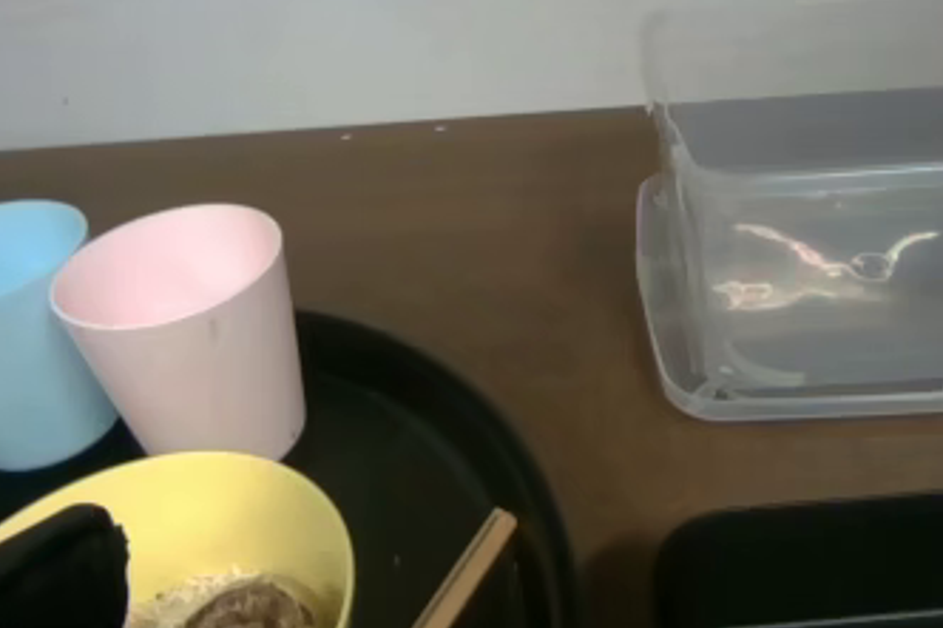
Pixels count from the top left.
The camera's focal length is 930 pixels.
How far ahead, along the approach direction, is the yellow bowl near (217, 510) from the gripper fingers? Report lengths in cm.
14.8 cm

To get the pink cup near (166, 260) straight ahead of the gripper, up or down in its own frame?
Down

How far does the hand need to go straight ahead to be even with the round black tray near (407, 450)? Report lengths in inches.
7.9 in

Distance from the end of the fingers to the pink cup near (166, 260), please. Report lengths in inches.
11.3 in

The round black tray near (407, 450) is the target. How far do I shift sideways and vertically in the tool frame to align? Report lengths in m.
Left: 0.057 m, down: 0.147 m

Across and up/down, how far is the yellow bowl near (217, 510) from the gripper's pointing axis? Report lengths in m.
Left: 0.107 m, down: 0.128 m

